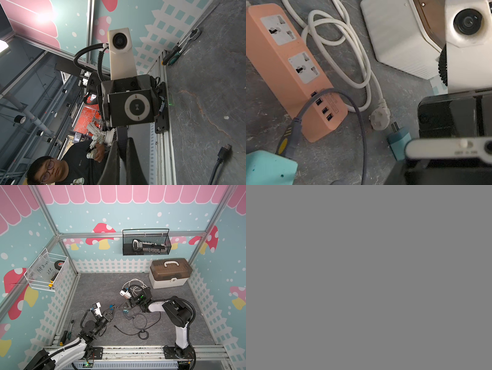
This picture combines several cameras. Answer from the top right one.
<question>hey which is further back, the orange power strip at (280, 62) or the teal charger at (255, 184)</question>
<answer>the orange power strip</answer>
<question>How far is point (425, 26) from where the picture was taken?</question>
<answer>0.496 m</answer>
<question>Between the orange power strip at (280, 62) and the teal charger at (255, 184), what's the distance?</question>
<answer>0.116 m</answer>
